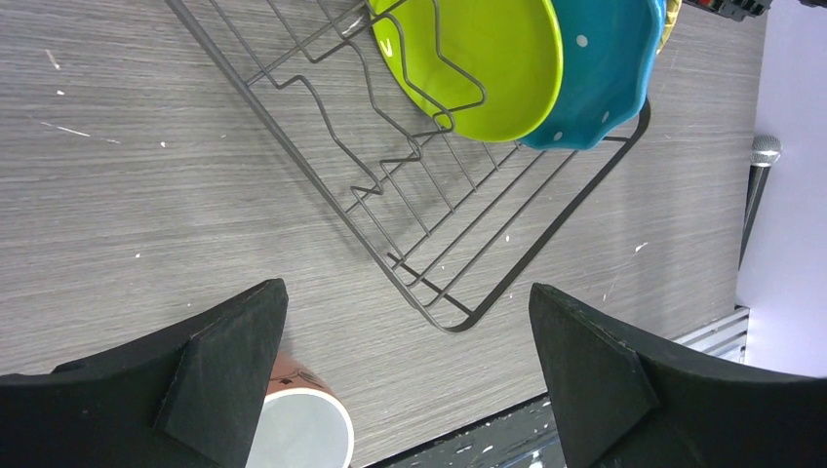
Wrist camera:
How far laterally do the gripper fingers have to travel to be aligned with the lime green plate located at (x=500, y=43)? -> right: 5.6 centimetres
How far must the jaws travel forward to reach the level of the lime green plate located at (x=500, y=43)? -> approximately 16.6 centimetres
